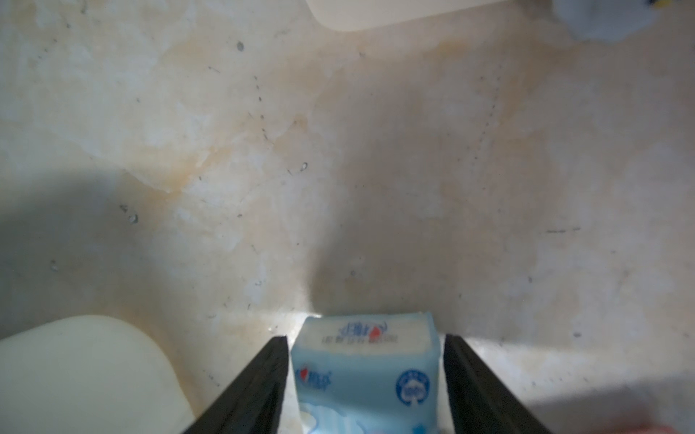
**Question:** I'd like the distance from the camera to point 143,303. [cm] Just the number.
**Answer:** 12.0

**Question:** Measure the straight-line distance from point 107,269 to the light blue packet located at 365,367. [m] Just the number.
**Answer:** 0.134

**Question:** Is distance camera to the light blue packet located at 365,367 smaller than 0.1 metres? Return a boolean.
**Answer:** True

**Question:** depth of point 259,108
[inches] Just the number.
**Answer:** 4.0

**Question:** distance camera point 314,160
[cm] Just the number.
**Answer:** 10.1

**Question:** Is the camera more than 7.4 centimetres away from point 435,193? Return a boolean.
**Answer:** True

